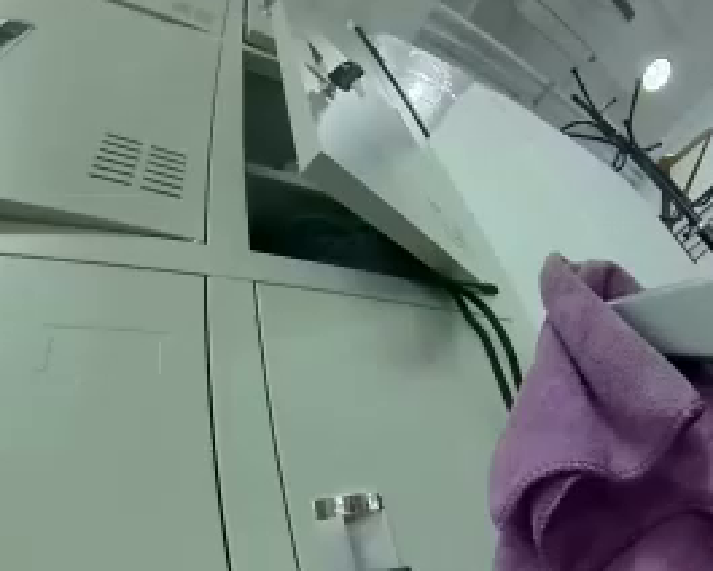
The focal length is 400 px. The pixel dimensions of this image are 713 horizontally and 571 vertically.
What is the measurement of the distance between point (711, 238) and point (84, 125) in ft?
4.466

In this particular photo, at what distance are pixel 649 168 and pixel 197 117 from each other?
4.291 ft

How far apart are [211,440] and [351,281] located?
0.545 feet

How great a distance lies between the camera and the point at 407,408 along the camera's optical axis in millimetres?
257

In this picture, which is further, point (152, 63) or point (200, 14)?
point (200, 14)

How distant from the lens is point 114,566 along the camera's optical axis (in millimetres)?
132

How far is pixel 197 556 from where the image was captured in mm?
149

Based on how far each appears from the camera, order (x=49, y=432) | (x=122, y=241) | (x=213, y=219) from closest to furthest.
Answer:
(x=49, y=432) → (x=122, y=241) → (x=213, y=219)

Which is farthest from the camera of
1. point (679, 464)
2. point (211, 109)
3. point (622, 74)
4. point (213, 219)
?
point (622, 74)

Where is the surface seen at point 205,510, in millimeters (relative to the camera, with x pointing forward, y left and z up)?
(164, 72, -99)

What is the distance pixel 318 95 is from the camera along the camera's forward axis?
0.330 metres

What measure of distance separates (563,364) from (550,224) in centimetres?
32.2

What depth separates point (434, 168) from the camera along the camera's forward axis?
0.573m

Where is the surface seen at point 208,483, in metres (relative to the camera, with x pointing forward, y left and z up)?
(0.173, 0.072, -0.090)

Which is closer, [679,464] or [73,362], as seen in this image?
[679,464]

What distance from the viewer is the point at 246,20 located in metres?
0.645

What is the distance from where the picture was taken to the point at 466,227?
49.3cm

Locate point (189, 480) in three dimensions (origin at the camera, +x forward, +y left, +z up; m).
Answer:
(0.171, 0.080, -0.087)

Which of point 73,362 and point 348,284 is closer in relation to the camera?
point 73,362

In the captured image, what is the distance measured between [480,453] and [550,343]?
13.6cm

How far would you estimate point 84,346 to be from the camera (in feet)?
0.632

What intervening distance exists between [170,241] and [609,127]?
154.1cm

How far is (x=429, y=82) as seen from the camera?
0.924 m
